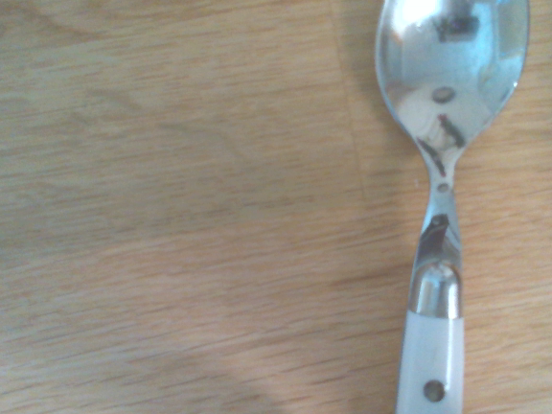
Taking depth into account, what's the distance between the spot at pixel 508,85 and the spot at pixel 412,292? (Unit: centimetres) 5.2
depth of the spoon at 441,166
(Unit: centimetres) 13.7
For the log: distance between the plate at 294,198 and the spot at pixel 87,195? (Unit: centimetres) No plate visible
Checking: how far is the spot at pixel 502,48 from my camera right now? (Unit: centimetres) 13.3
